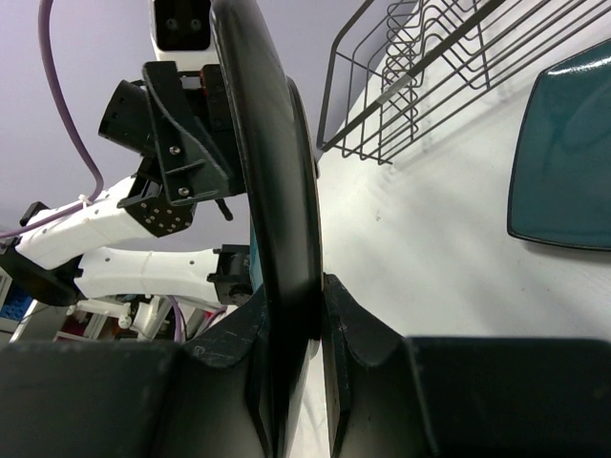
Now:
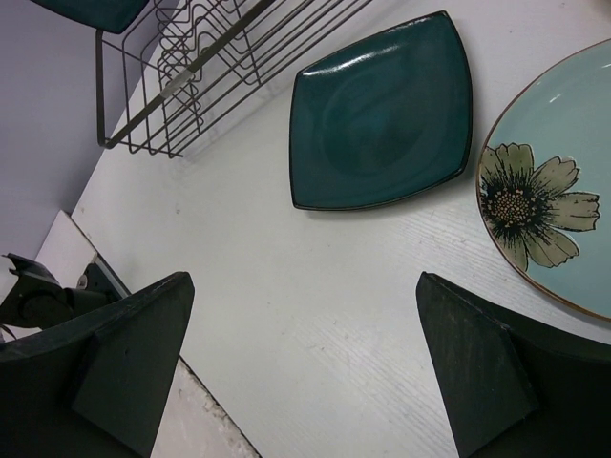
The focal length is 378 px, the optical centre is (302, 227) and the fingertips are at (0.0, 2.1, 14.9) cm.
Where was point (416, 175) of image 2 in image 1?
out of view
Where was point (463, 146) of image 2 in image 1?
out of view
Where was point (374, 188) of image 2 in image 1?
out of view
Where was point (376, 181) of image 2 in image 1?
out of view
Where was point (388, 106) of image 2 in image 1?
out of view
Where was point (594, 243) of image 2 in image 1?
out of view
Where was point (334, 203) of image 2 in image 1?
[562, 238]
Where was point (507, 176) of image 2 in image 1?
out of view
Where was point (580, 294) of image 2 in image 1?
out of view
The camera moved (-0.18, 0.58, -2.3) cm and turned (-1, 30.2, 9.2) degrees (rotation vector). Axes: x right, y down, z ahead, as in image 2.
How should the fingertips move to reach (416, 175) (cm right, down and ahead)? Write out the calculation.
Same point in image 1: out of view, so can't triangulate
Depth by eye ~ 31.9 cm
Right of the camera = (x - centre x) * depth / focal length = (416 - 302) * 31.9 / 378 = 9.6 cm
Down from the camera = (y - centre y) * depth / focal length = (175 - 227) * 31.9 / 378 = -4.4 cm
From the fingertips = (right, down, depth) - fingertips = (9.6, -4.4, 31.9) - (0.0, 2.1, 14.9) = (9.6, -6.5, 17.0) cm
Between the fingers? no
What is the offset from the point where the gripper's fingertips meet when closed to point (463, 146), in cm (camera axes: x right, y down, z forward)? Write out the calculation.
Same point in image 1: out of view, so can't triangulate
Depth by eye ~ 29.9 cm
Right of the camera ~ 12.9 cm
Down from the camera ~ -6.5 cm
From the fingertips = (right, down, depth) - fingertips = (12.9, -6.5, 29.9) - (0.0, 2.1, 14.9) = (12.9, -8.6, 15.0) cm
Between the fingers? no
